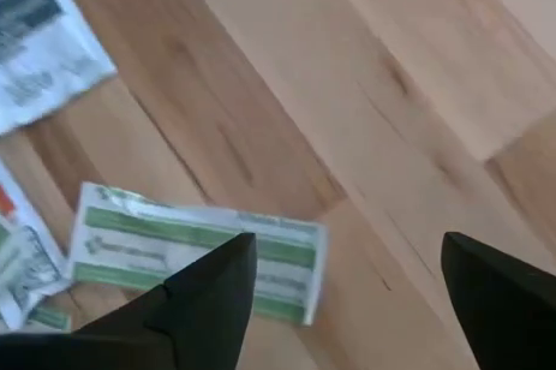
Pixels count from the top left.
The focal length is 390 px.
Considering only the image's vertical axis, to reach the green-striped packet at (141, 238), which way does the white antiseptic towelette packet at (13, 40) need to move? -> Down
Given the fingertips' 4.3 centimeters straight-line range, does the green-striped strip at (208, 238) lie out of range? Answer yes or no. -> Yes
To get to the green-striped packet at (141, 238) in this view, which way must the white antiseptic towelette packet at (13, 40) slide, left or right? -> Right
Does 1.8 centimeters of forward motion overshoot the green-striped packet at (141, 238), in terms of where the gripper's fingertips end up? Answer yes or no. -> No
